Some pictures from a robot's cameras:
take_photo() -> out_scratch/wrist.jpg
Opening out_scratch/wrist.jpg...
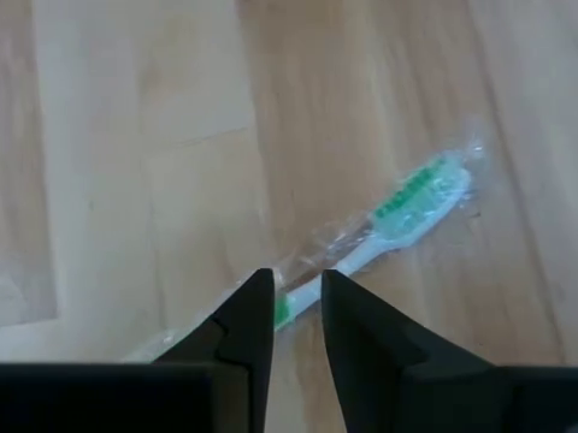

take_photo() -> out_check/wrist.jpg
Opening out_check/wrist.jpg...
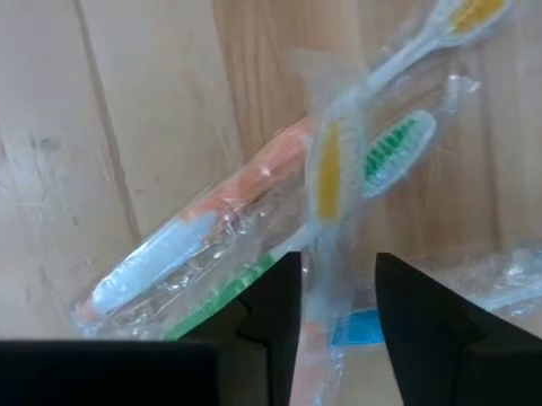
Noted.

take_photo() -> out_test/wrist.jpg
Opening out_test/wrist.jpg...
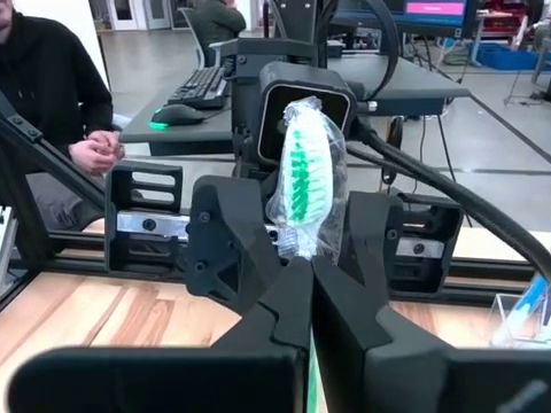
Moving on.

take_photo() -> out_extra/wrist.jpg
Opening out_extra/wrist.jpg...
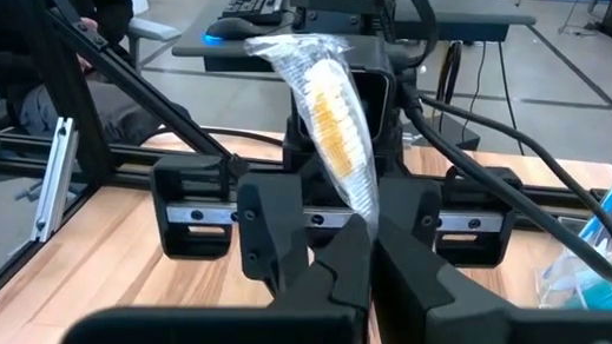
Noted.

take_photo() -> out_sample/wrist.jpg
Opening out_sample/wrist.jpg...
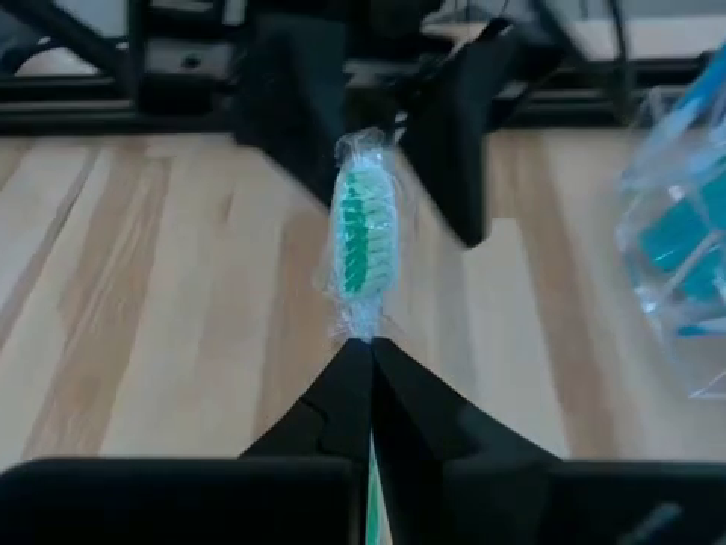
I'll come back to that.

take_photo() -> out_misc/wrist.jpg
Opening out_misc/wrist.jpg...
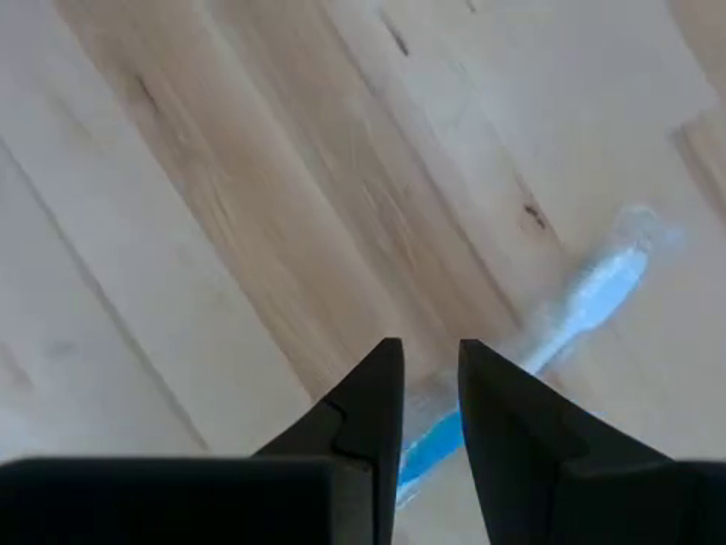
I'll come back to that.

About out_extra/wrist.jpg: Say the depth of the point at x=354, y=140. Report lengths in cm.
11.8 cm or so.
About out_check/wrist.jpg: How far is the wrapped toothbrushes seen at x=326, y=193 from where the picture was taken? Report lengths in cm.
Roughly 11.5 cm from the viewpoint.
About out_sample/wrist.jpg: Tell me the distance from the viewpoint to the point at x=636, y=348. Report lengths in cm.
Somewhere near 31.2 cm.
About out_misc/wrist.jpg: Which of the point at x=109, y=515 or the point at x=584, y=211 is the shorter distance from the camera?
the point at x=109, y=515
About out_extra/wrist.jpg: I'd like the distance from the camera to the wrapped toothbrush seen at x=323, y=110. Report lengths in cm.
Somewhere near 12.1 cm.
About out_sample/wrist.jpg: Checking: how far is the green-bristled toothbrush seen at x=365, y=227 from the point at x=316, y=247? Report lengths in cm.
Roughly 24.8 cm in a straight line.
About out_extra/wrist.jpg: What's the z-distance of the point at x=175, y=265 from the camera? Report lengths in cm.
About 44.2 cm from the camera.
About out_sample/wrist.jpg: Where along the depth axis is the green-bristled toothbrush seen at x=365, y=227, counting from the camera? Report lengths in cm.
It's 11.5 cm away.
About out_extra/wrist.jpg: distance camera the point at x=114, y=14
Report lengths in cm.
131.4 cm from the camera.
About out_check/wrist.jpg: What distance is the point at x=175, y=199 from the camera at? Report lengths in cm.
It's about 13.0 cm away.
